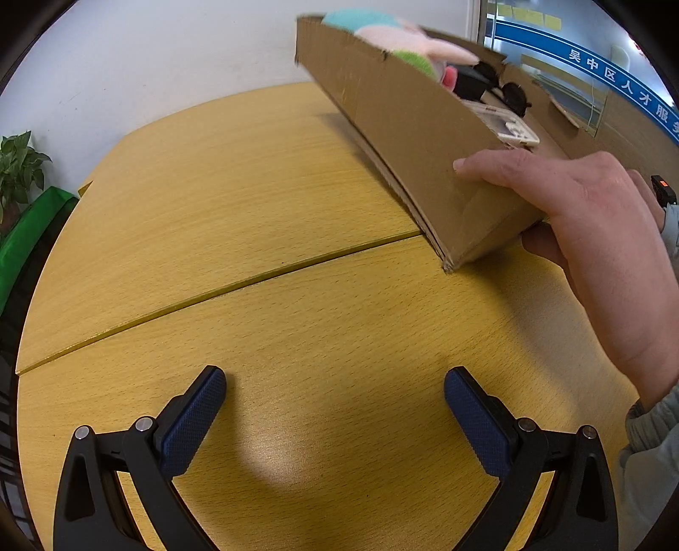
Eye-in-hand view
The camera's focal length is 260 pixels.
Query: Compare the depth of pixel (235, 482) and the point seen at (255, 212). Which is farther?
Result: the point seen at (255, 212)
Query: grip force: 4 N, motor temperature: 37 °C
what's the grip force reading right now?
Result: 4 N
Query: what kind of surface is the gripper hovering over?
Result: it's a light yellowish-brown wood-look tabletop with a seam running across it.
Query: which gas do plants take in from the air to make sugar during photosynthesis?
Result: plants take in carbon dioxide for photosynthesis.
Query: Find the distance between pixel (456, 407) and the camera.
Result: 9 centimeters
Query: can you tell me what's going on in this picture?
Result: a person's hand is holding a tilted cardboard box with a soft toy and other items in it over a wooden tabletop, with two dark gripper fingers in the foreground.
